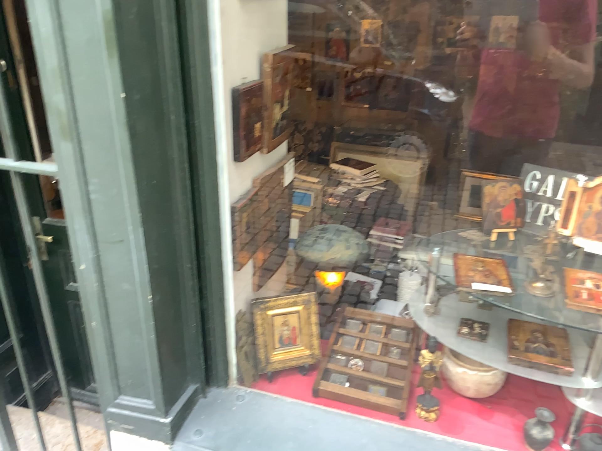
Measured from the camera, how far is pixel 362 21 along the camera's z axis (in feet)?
3.14

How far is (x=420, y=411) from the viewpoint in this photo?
135cm

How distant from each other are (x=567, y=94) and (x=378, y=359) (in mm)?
932

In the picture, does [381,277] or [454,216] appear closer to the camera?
[454,216]

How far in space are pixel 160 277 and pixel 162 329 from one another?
0.14 meters

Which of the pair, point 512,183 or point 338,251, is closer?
point 512,183

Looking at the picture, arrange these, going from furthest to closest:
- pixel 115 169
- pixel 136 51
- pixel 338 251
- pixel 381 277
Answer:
1. pixel 338 251
2. pixel 381 277
3. pixel 115 169
4. pixel 136 51

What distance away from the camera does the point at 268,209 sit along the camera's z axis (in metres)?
1.39

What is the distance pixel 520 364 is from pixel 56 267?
1822mm

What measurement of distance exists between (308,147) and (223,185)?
0.76ft

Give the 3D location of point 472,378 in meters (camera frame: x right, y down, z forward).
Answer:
(0.49, 0.42, 1.38)

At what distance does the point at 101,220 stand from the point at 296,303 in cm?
66

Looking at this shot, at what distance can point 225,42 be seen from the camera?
114cm

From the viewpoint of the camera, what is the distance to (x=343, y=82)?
3.32ft

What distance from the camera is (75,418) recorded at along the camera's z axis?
1.52 metres

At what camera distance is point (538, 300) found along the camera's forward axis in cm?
119

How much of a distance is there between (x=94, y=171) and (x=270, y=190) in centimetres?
48

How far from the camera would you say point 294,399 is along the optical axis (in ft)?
4.57

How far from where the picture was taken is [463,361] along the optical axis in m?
1.40

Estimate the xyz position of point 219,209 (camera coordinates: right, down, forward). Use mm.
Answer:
(-186, -40, 1203)

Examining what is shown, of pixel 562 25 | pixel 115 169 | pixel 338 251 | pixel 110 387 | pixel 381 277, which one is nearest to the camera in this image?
pixel 562 25

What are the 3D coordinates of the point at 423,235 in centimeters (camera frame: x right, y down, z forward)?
(28, 2, 110)

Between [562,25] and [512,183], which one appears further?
[512,183]
